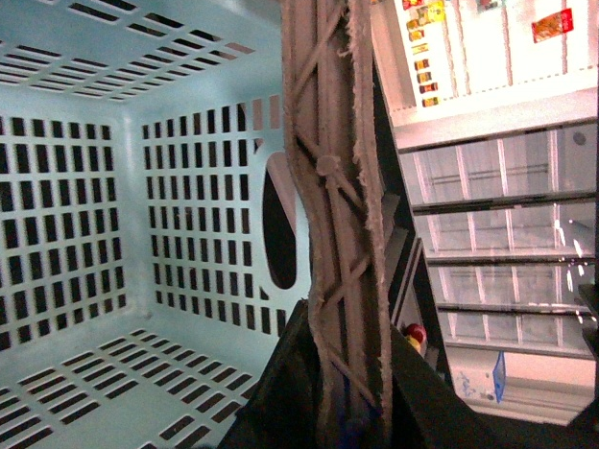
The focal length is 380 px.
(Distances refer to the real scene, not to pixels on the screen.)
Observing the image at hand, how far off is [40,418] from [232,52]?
0.848 feet

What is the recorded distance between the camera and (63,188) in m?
0.309

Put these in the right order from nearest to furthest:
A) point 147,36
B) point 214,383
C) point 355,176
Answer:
point 355,176
point 147,36
point 214,383

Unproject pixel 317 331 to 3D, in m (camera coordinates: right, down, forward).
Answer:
(0.003, 0.019, 0.069)

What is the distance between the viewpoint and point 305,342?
7.7cm

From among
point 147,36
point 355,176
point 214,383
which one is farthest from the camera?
point 214,383

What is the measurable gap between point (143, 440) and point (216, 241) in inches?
5.80

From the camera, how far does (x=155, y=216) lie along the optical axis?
33.8 cm

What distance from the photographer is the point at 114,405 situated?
0.838 ft

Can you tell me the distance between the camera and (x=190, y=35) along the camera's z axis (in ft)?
0.673

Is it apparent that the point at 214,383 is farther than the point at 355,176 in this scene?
Yes

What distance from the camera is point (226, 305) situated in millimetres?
317

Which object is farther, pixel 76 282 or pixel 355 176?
pixel 76 282

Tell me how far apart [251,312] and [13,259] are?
0.179 m

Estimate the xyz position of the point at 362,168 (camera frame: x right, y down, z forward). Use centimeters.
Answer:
(1.1, -1.0, 6.9)

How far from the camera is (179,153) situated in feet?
1.049

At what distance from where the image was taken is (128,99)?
1.000 ft

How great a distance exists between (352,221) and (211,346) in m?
0.287

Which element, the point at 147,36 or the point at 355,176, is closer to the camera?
the point at 355,176

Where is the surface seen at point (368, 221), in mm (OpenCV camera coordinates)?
(12, -1, 70)

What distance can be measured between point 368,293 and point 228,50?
0.202 metres

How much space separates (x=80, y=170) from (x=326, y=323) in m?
0.315

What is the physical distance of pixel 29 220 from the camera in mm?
287
